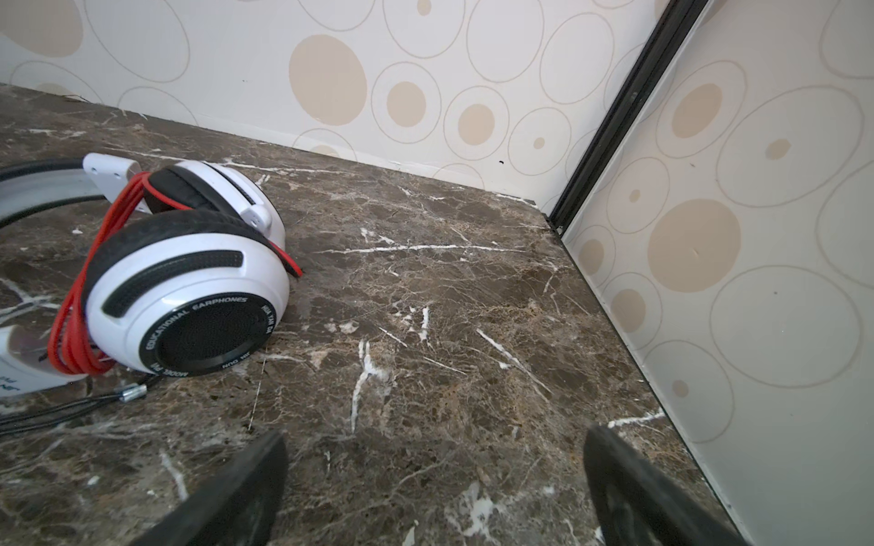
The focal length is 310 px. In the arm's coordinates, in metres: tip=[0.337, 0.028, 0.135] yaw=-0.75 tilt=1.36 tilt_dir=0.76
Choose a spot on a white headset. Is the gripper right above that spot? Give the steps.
White headset: pixel (186, 279)
Spot straight below the gripper: below the image
Gap right in the image ≈ -0.122 m
Gap up in the image ≈ 0.079 m
Image right, in the arm's axes = (cos(yaw), sin(yaw)) = (cos(-0.75), sin(-0.75)) = (0.732, -0.682)
Image up, in the arm's axes = (-sin(yaw), cos(yaw)) = (0.682, 0.732)
Move = gap right × image right + gap up × image up = -0.122 × (0.732, -0.682) + 0.079 × (0.682, 0.732) = (-0.035, 0.141) m
New position = tip + move = (0.337, 0.028) + (-0.035, 0.141) = (0.302, 0.169) m
Distance to move = √((-0.035)² + 0.141²) = 0.145 m
Lined up (within 0.02 m)? 0.145 ≥ 0.02, so no
